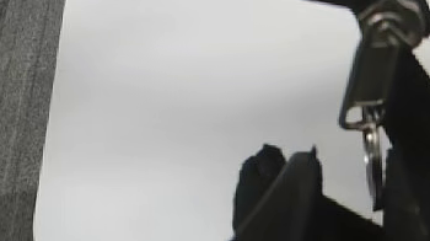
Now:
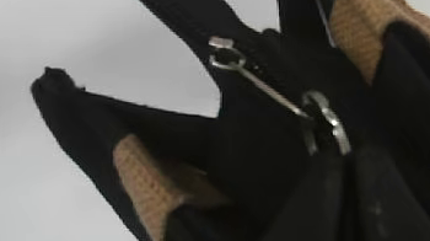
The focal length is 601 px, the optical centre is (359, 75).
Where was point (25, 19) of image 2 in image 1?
[146, 21]
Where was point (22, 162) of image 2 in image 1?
[109, 175]
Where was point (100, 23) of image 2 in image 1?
[222, 46]
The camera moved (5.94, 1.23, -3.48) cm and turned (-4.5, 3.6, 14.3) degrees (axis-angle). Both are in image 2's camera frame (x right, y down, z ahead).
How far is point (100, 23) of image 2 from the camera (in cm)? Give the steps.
Match in image 1: (222, 46)
Lens distortion: small
With the camera's turn undone = (222, 46) rotated by (4.5, -3.6, -14.3) degrees = (172, 38)
Parallax in x = 172 - 100 = 72 px
Pixels from centre = 172 - 359 = -187 px
Depth = (focal length × move right - pixels from centre × move ahead) / parallax = (601 × 5.94 - (-187) × (-3.48)) / 72 = (3569.94 - 650.76) / 72 = 2919.18 / 72 = 40.5 cm
